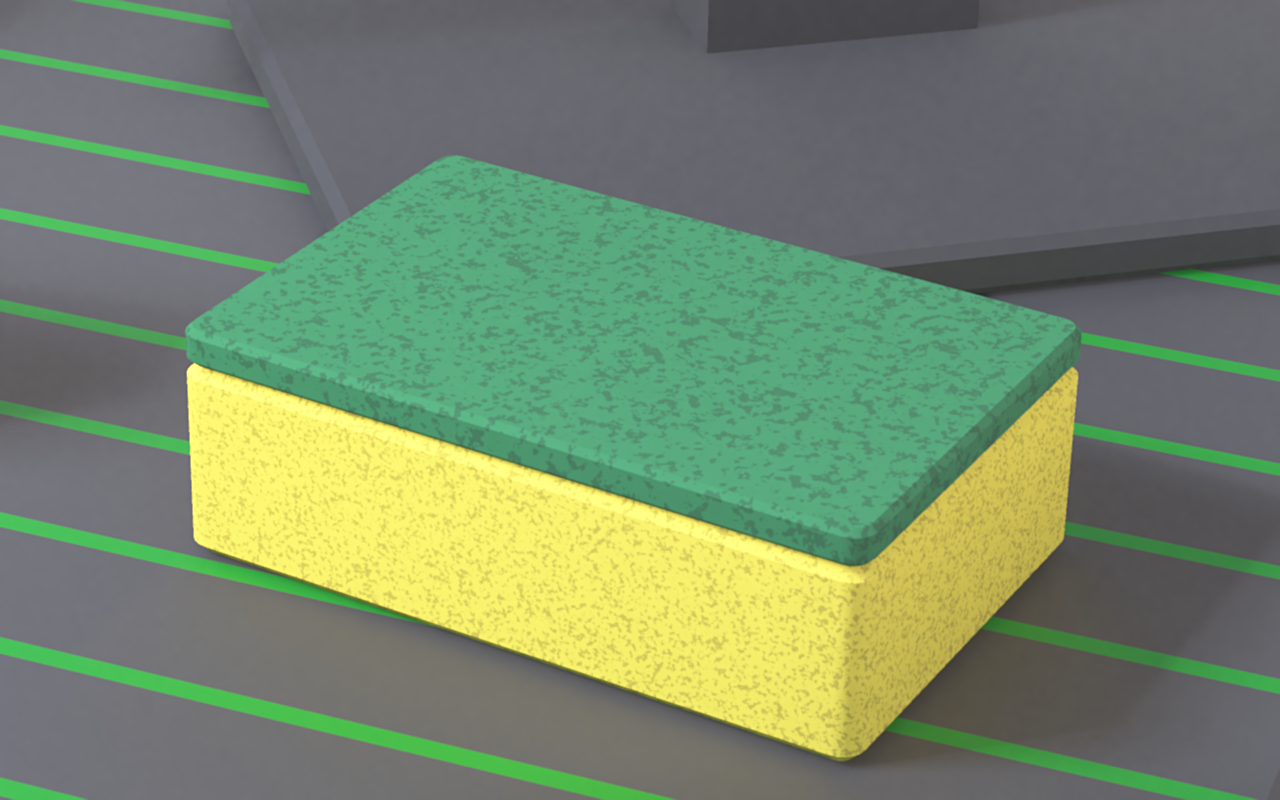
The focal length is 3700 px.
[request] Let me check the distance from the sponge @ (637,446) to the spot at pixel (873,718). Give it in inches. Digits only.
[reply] 2.0
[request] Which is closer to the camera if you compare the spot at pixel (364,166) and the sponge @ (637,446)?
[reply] sponge @ (637,446)
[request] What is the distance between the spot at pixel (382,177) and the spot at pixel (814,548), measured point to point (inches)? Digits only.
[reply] 7.1
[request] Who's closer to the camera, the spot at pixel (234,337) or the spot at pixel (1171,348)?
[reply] spot at pixel (234,337)
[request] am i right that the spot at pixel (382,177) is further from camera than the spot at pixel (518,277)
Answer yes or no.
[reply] yes
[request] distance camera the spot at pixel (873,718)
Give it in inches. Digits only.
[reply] 20.2
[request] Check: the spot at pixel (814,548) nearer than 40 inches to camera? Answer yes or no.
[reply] yes
